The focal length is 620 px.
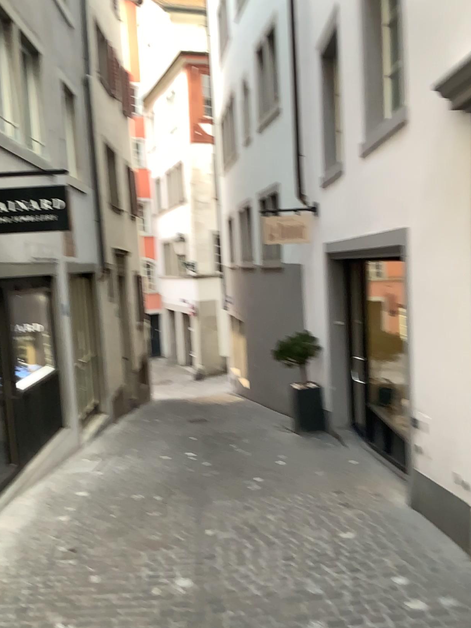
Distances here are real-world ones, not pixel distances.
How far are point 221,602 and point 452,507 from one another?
176cm

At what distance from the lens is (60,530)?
15.8 feet

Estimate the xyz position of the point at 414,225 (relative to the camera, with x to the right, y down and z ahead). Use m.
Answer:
(1.30, -0.64, 4.46)

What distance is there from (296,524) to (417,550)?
1010 mm

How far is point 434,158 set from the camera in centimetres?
411

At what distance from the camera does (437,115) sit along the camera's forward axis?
160 inches

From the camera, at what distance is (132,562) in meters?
4.14

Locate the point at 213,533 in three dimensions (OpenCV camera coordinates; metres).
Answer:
(-0.17, 1.67, 4.64)

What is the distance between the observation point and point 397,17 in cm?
464

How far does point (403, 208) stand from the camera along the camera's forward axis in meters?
4.66

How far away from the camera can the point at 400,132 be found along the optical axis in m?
4.65

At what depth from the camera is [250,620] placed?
3252 millimetres

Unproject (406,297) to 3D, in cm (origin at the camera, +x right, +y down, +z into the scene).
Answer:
(133, -13, 479)

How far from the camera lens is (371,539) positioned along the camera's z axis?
4.28 metres
